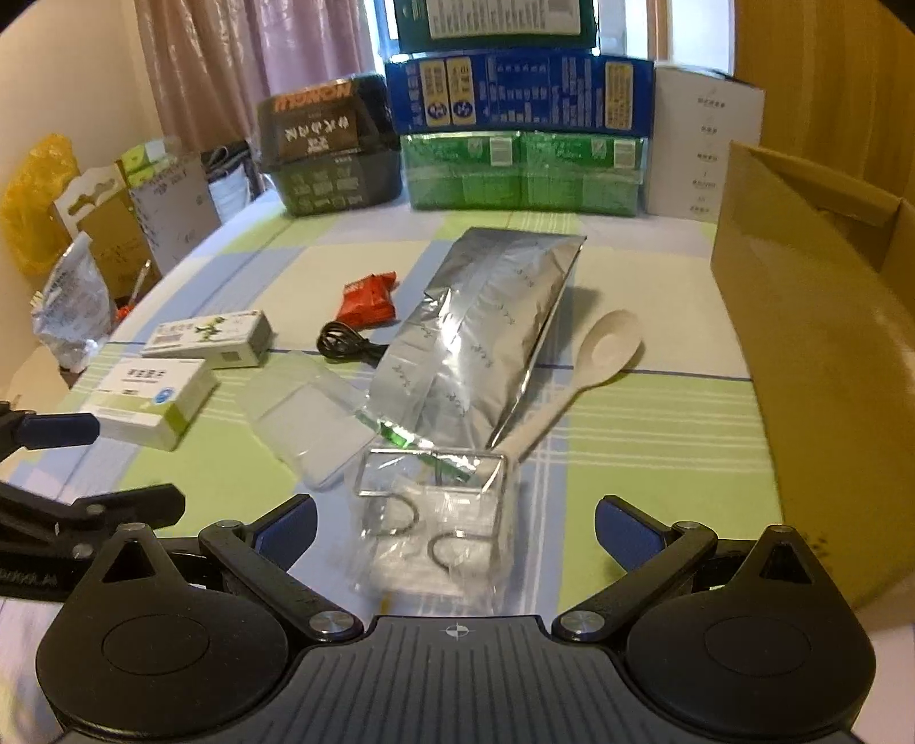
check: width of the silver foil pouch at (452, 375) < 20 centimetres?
Yes
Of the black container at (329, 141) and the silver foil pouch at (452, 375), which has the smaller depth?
The silver foil pouch
